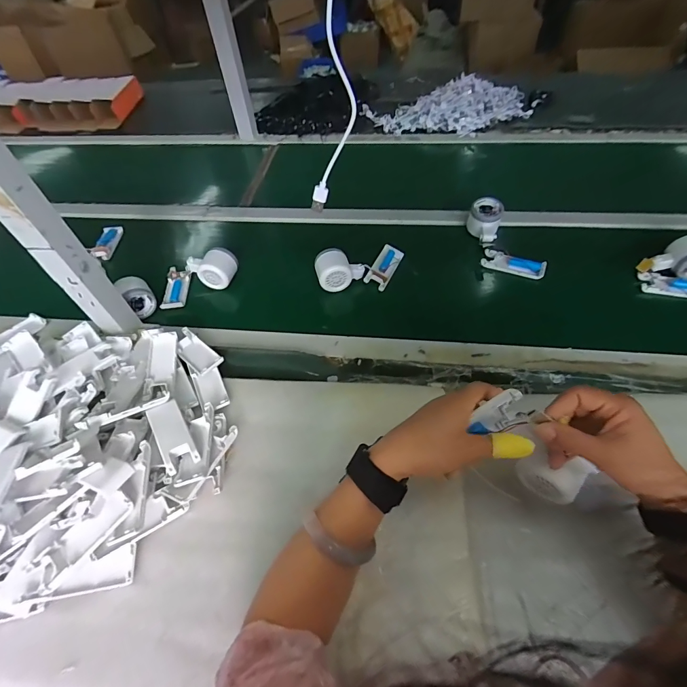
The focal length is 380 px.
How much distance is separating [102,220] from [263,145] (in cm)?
44.3

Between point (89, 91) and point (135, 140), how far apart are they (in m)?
0.42

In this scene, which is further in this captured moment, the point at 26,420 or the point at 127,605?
the point at 26,420

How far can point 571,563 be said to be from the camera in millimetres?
396

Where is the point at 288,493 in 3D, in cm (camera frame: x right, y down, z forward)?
(-6.4, 17.3, 43.3)

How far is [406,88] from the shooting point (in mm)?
1155

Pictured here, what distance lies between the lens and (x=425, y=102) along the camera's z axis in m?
0.98

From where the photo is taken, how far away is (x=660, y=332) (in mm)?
760

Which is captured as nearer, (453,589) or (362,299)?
(453,589)

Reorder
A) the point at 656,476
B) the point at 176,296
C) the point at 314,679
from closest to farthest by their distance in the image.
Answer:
the point at 314,679, the point at 656,476, the point at 176,296

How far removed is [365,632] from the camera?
14.15 inches

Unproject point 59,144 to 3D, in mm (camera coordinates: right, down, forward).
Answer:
(-804, -564, 1067)

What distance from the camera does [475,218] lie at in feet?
2.29

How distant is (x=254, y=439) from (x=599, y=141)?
3.358 feet

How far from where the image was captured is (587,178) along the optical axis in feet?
3.28

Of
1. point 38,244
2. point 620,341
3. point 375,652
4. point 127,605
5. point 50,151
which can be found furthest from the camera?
point 50,151

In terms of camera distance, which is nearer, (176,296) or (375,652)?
(375,652)

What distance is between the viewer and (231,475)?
458mm

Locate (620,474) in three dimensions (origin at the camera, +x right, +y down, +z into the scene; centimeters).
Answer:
(24.0, 11.4, 32.7)

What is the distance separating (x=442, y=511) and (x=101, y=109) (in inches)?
55.44

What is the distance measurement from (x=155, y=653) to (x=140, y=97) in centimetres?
144.9

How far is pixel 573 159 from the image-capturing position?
1015 millimetres

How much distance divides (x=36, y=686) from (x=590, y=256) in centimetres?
103.3
